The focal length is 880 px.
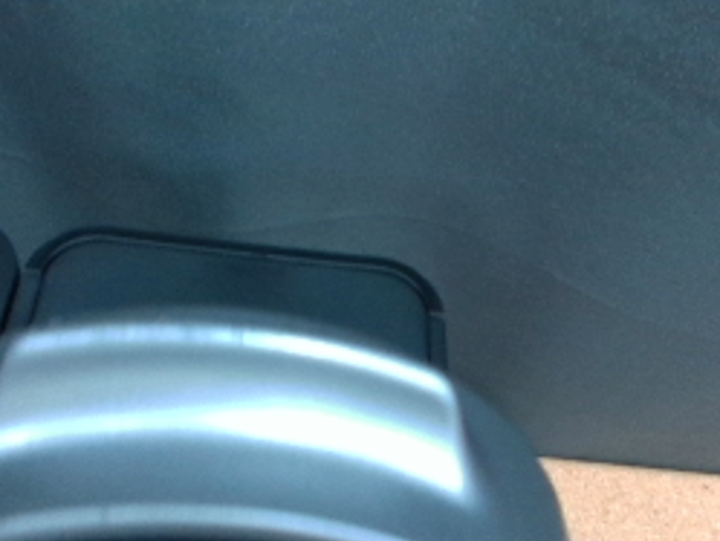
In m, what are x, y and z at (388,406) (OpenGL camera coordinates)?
(0.003, -0.015, -0.100)

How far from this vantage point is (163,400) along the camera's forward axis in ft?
0.311

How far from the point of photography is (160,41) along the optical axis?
0.321 m

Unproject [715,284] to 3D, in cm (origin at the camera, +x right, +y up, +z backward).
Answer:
(15.7, -0.6, -39.6)

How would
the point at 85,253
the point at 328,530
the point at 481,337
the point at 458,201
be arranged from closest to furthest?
the point at 328,530 < the point at 85,253 < the point at 458,201 < the point at 481,337

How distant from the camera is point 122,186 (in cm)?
39.6

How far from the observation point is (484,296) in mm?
462

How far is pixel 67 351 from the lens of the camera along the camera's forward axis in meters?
0.096

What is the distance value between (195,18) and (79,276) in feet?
0.374

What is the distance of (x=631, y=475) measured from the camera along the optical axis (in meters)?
0.591

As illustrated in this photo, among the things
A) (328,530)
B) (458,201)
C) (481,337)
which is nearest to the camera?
(328,530)

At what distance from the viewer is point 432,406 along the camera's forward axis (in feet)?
0.337

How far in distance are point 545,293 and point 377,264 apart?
7.77 inches

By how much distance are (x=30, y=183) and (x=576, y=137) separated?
24.9 cm

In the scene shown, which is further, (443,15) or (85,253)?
(443,15)

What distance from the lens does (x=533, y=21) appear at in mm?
319

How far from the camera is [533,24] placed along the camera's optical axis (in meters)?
0.321

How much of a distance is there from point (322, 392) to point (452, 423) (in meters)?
0.017

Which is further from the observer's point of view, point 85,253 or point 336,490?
point 85,253

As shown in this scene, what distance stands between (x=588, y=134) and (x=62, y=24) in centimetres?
20.5

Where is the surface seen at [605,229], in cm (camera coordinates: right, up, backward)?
(10.7, 1.8, -39.0)
